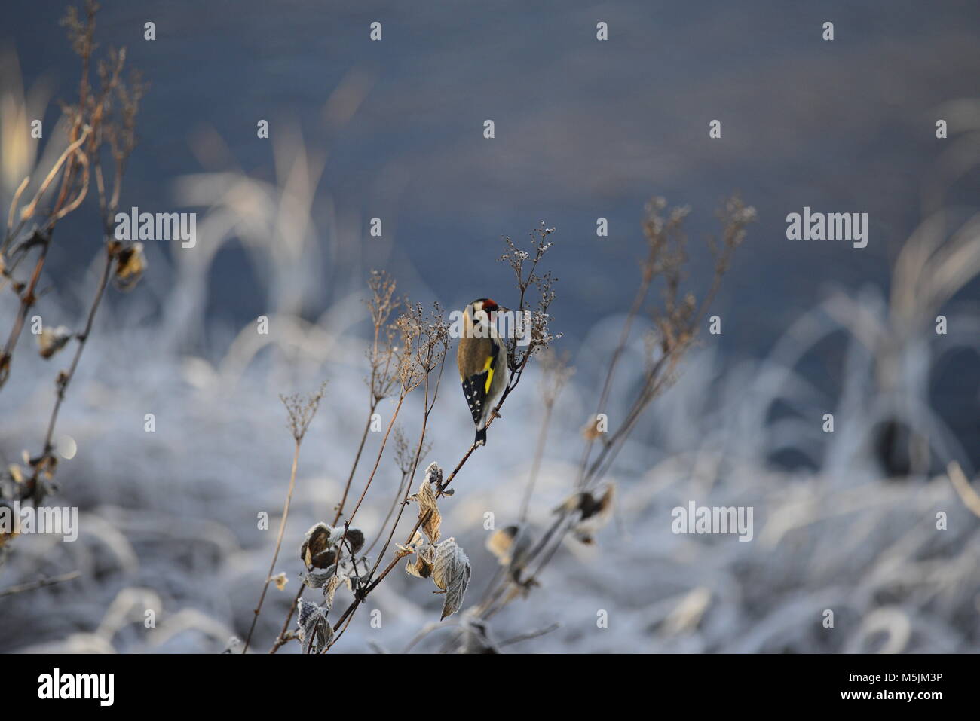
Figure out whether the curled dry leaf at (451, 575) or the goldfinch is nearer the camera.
The curled dry leaf
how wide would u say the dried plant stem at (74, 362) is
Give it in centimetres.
0.5 cm
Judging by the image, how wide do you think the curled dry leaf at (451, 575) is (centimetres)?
2.9 cm
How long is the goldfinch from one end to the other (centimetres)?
13.1 cm
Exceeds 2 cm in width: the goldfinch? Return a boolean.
True
